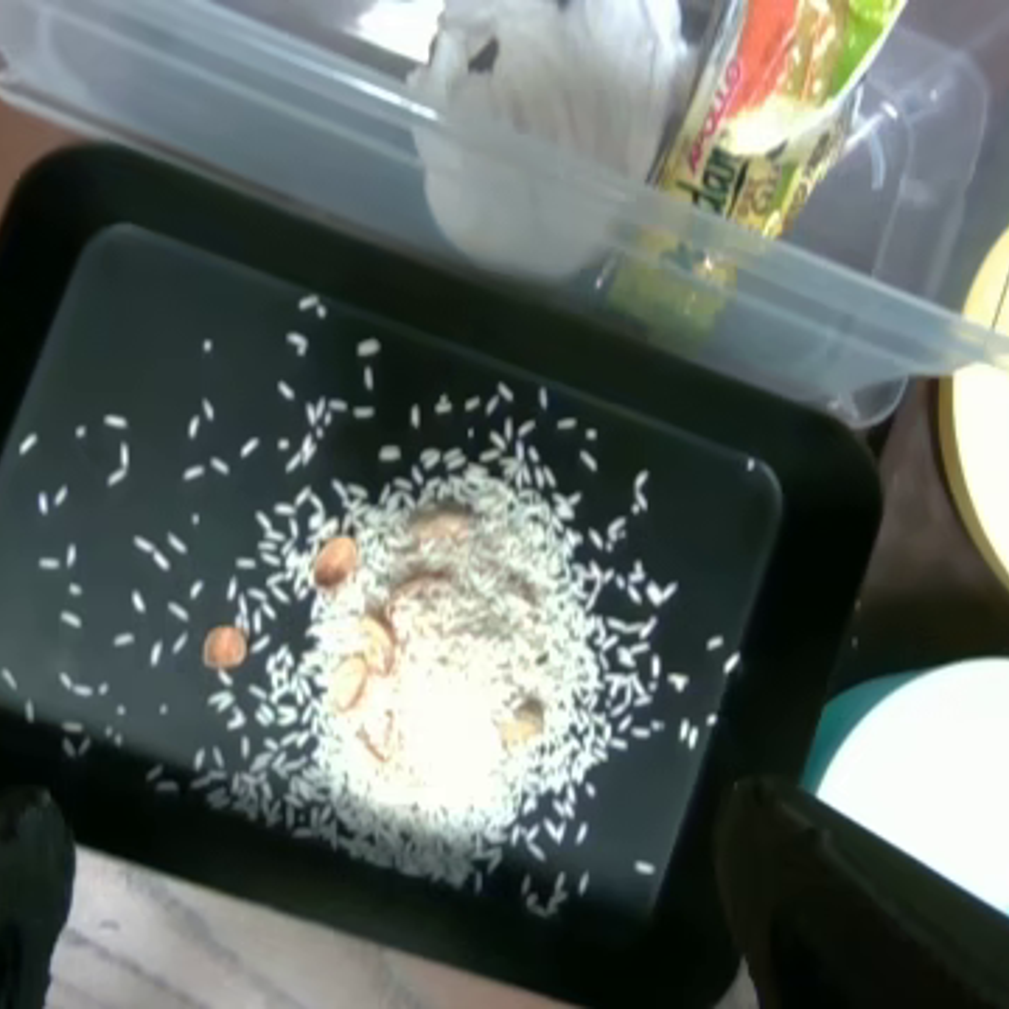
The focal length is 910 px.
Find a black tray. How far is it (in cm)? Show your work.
Location: (144, 264)
Opposite edges: (251, 899), (460, 274)
Size in pixels = √((460 − 251)² + (899 − 274)²) = 659 px
True size ≈ 19.4 cm
Distance = focal length × true size ÷ size in pixels = 910 × 19.4 ÷ 659 = 26.8 cm
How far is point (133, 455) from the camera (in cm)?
28.9
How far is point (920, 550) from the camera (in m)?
0.311
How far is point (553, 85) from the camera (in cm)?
28.3
